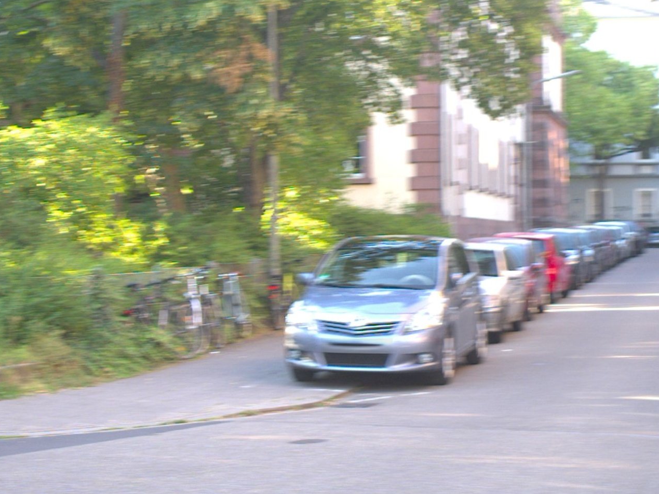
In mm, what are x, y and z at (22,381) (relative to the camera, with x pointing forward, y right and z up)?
(17676, -3046, -1323)

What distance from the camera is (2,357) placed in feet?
60.1

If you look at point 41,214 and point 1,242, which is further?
point 41,214

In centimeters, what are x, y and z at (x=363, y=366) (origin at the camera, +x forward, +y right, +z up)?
(1921, 36, -128)

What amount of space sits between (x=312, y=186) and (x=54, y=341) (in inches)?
629

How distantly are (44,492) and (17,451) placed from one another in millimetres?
2772

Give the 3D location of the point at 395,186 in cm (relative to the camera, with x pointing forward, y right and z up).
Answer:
(5283, 197, 178)

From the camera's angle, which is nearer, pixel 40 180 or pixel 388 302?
pixel 388 302

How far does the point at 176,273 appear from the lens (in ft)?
75.5

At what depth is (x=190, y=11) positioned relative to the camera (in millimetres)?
28364

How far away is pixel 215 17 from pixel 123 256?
3.63 metres

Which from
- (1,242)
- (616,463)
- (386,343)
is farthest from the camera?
(1,242)

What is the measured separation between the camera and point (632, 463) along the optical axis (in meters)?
12.8

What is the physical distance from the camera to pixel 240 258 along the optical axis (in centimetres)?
2618

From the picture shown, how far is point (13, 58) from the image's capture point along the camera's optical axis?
2547 centimetres

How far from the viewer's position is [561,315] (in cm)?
3396

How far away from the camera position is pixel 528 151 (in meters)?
72.7

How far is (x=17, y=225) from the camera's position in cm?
2168

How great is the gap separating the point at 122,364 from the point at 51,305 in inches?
52.1

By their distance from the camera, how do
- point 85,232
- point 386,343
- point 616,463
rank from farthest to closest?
point 85,232 > point 386,343 > point 616,463

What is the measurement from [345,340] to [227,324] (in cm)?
517

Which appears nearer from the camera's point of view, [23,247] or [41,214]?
[23,247]

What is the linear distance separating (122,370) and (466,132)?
29.8 meters
